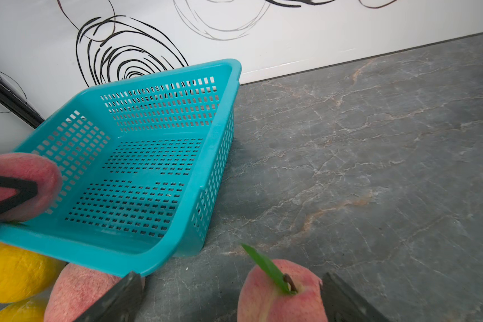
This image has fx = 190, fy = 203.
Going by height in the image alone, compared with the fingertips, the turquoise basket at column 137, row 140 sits higher.
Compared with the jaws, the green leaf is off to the right.
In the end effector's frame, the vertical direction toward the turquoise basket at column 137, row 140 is down.
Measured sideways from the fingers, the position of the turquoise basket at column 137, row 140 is 8 in to the left.
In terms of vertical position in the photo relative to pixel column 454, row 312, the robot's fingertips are further up.
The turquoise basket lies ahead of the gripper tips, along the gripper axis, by 12 in.
